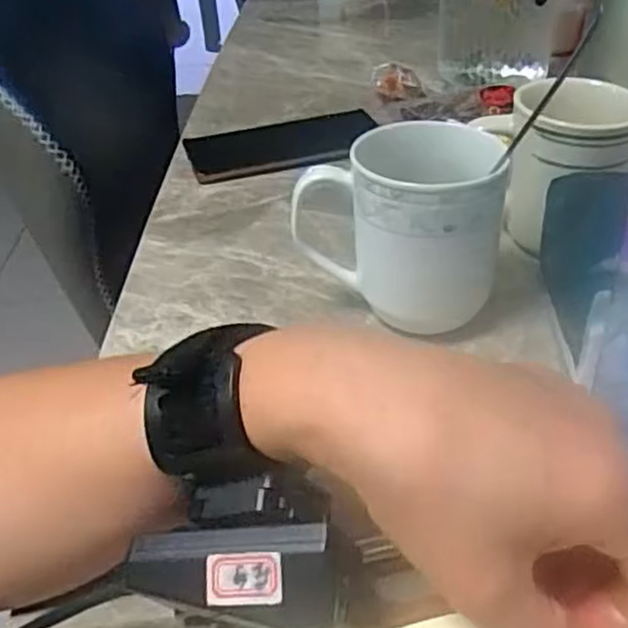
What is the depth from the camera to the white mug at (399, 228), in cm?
39.1
